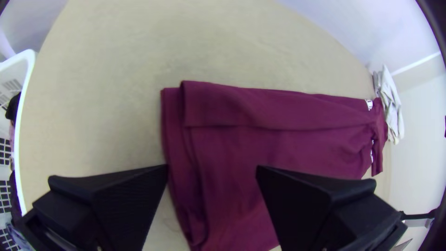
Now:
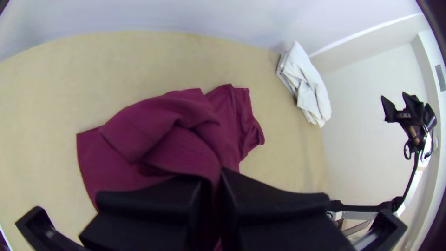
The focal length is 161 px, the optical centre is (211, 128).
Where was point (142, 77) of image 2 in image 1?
[330, 65]
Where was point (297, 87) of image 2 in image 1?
[387, 106]
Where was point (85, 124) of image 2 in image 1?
[304, 91]
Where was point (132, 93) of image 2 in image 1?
[329, 77]
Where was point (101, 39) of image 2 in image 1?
[285, 10]
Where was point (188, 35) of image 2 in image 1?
[336, 40]
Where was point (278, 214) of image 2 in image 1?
on the gripper
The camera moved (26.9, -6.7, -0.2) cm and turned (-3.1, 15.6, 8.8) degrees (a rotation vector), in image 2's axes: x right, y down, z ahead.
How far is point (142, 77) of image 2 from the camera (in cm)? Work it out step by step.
Same point in image 1: (330, 65)
Lens distortion: too large to triangulate
Depth ≈ 27.3 cm
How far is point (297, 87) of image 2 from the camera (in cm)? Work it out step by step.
Same point in image 1: (387, 106)
Lens distortion: too large to triangulate
Depth ≈ 50.4 cm
